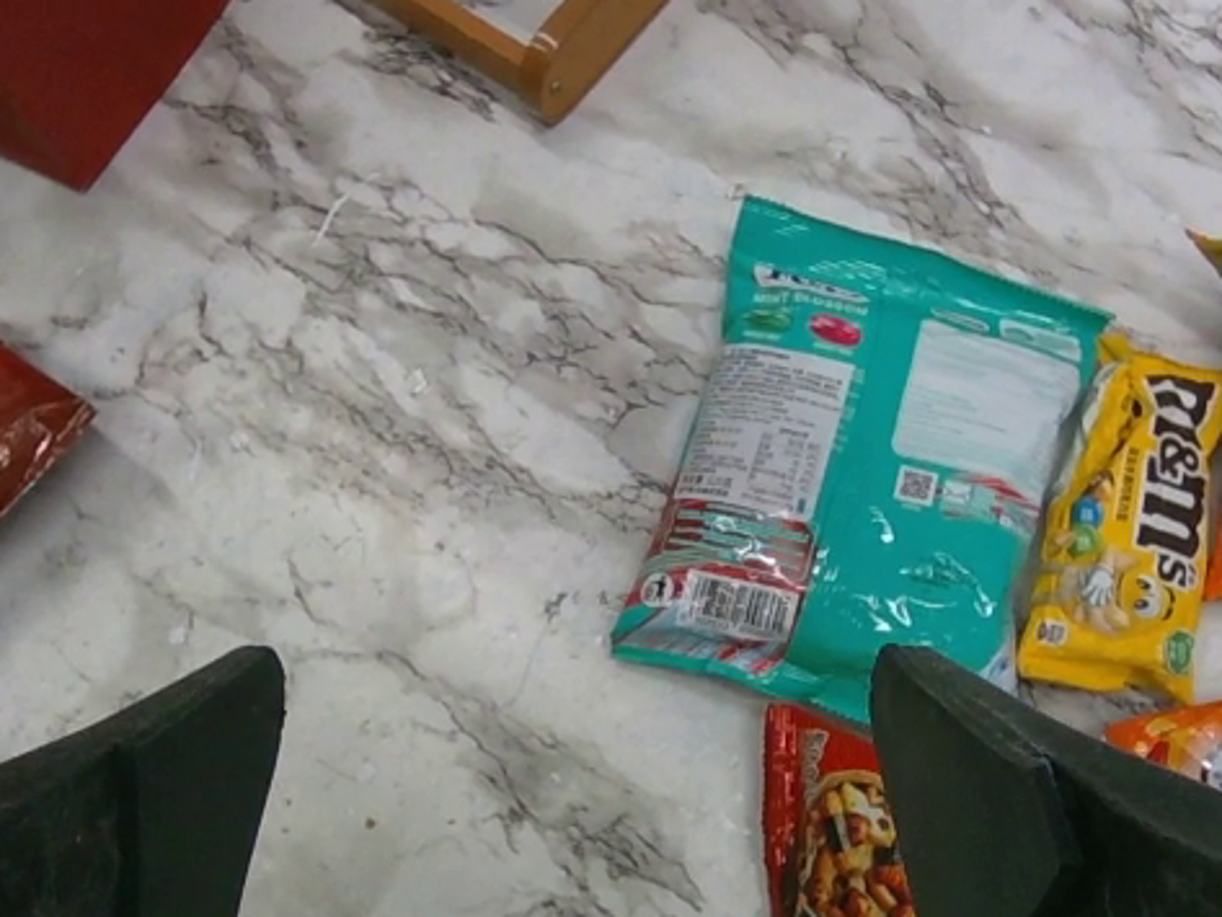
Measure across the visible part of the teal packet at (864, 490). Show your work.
Real span ≈ 16.5 cm
Edges: (800, 701), (936, 254)
Apparent span = √((936 - 800)² + (701 - 254)²) = 467 px
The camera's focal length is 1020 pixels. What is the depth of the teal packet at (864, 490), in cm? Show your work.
Distance = focal length × real span / apparent span = 1020 × 16.5 / 467 = 36.0 cm
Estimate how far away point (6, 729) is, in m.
0.344
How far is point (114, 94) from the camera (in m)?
0.392
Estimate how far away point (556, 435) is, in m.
0.371
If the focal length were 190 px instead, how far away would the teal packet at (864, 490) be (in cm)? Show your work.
Distance = focal length × real span / apparent span = 190 × 16.5 / 467 = 6.7 cm
